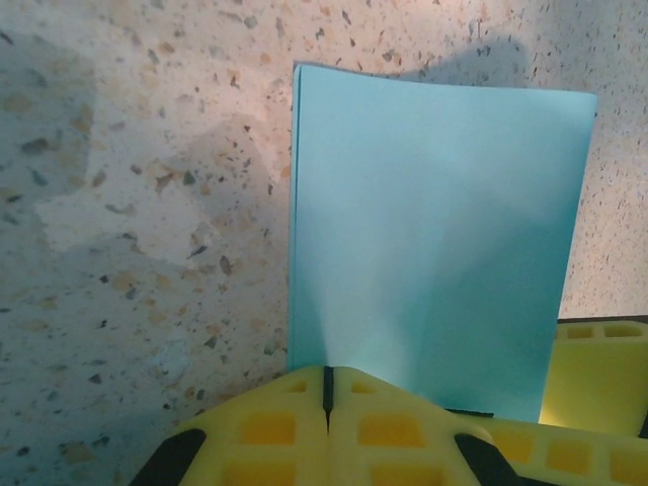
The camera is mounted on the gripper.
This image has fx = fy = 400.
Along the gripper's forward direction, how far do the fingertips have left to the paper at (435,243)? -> 2.6 cm
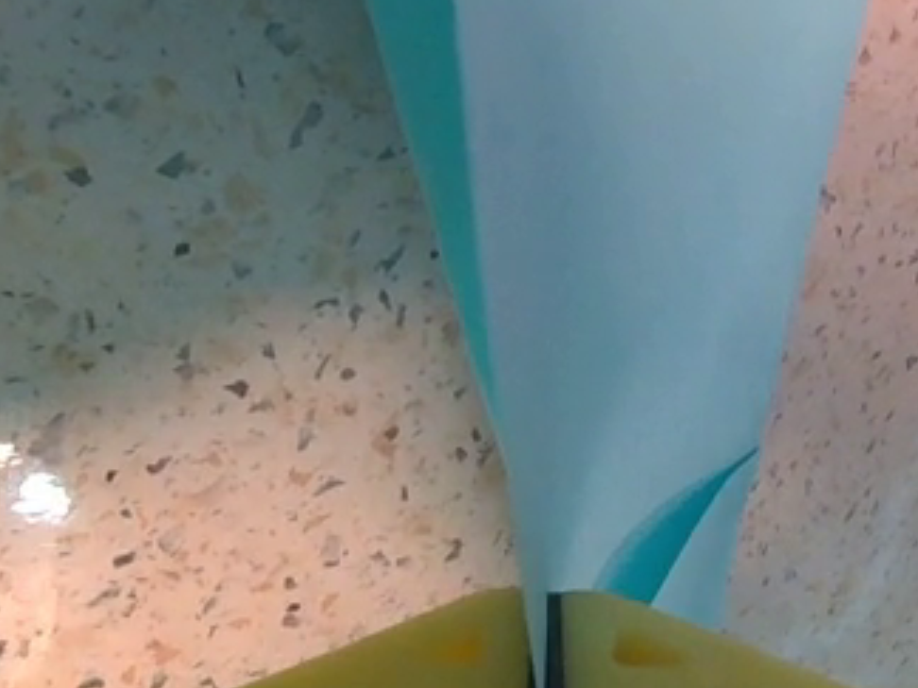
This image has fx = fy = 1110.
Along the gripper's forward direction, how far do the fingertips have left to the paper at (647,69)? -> 6.1 cm
